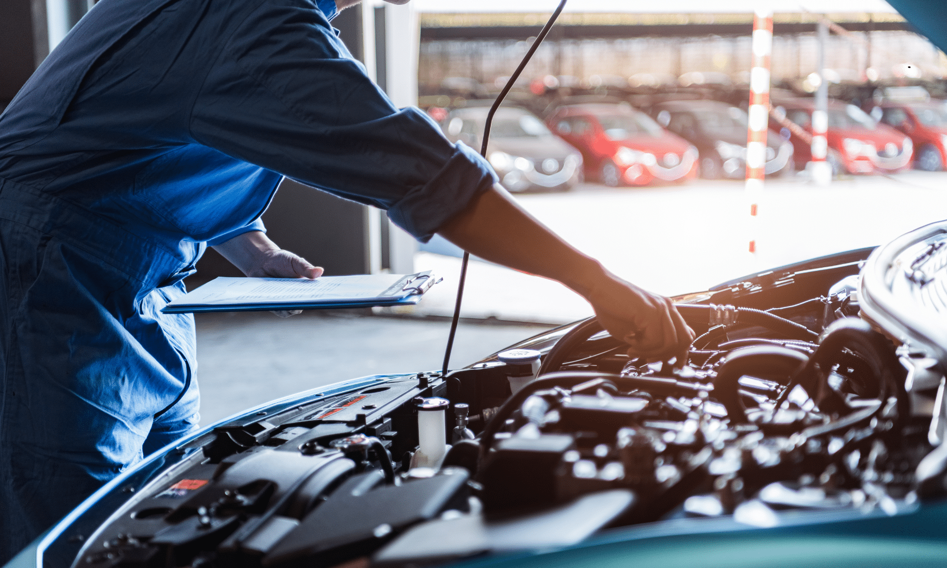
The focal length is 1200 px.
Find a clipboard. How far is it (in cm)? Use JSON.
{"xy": [305, 293], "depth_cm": 127.1}
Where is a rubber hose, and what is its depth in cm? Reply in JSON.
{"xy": [753, 319], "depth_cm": 144.5}
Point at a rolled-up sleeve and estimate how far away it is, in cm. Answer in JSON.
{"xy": [239, 232], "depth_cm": 152.5}
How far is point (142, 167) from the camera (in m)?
1.28
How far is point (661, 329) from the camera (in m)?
1.16
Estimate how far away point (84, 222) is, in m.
1.27
